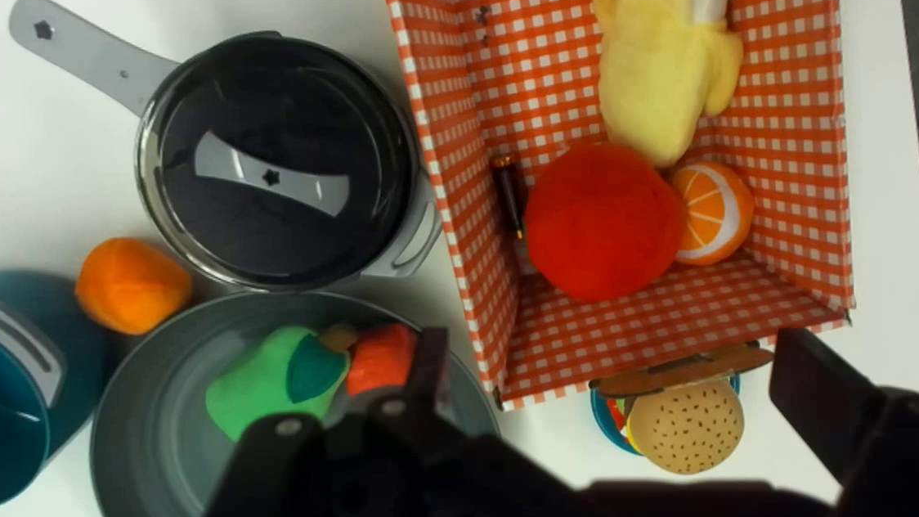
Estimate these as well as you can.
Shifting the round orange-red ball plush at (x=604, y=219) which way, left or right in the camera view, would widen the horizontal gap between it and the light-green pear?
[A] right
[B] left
[A]
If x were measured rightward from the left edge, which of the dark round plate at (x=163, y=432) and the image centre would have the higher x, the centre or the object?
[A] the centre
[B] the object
[A]
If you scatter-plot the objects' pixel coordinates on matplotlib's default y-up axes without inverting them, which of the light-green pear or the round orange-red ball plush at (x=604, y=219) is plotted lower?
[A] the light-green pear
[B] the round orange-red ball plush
[B]
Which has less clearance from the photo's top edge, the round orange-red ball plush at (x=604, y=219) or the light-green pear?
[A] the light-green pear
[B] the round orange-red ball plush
[B]
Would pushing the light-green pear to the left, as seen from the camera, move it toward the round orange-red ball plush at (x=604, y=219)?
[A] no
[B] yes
[A]
